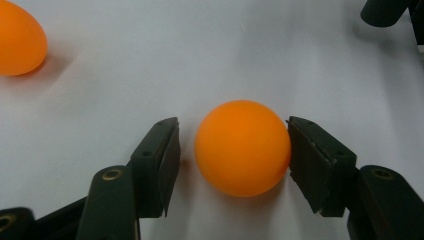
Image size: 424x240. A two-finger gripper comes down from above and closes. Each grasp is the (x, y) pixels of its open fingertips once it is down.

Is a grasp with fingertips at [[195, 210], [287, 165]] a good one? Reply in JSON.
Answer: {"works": true}

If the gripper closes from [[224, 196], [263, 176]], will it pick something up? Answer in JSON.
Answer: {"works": false, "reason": "too_narrow"}

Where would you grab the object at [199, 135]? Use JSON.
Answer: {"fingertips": [[176, 136], [298, 192]]}

